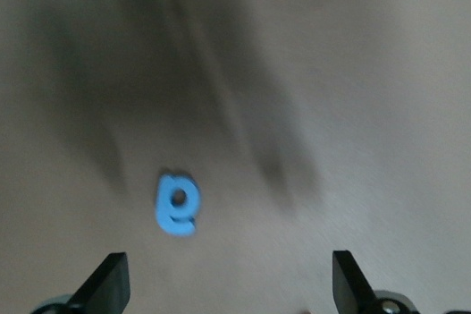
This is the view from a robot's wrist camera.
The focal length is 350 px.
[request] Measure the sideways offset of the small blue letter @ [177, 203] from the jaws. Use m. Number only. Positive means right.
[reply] -0.034
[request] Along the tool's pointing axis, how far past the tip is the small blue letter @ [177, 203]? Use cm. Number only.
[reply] 4.4
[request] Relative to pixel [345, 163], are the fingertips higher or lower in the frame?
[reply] lower
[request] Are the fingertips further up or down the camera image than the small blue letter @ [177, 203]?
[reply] down
